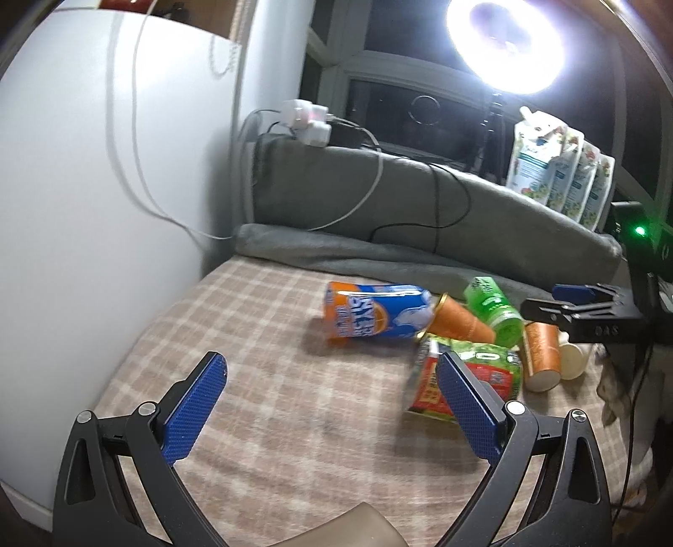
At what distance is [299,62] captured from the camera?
51.5 centimetres

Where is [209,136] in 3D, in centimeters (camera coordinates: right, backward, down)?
(-20.0, -34.3, -23.5)

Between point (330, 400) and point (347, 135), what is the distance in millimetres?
383

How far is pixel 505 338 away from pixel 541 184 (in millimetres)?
376

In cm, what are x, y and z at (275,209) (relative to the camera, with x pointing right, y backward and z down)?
(-10.1, -44.9, -12.7)

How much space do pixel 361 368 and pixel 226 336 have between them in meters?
0.157

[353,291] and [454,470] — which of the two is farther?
[353,291]

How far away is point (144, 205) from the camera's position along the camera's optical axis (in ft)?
0.857

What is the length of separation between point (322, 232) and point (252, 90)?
32.2 centimetres

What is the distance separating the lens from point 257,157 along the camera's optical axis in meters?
0.399

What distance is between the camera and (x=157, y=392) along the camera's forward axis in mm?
192

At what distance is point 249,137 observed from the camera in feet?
1.398

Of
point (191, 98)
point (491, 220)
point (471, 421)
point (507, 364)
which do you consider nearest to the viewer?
point (471, 421)

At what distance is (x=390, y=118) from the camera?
0.978m

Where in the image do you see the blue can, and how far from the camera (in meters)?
(379, 312), 0.274 meters

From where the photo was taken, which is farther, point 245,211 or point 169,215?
point 245,211

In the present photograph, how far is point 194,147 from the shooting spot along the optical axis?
1.048 feet

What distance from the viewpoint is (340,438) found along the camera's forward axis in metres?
0.192
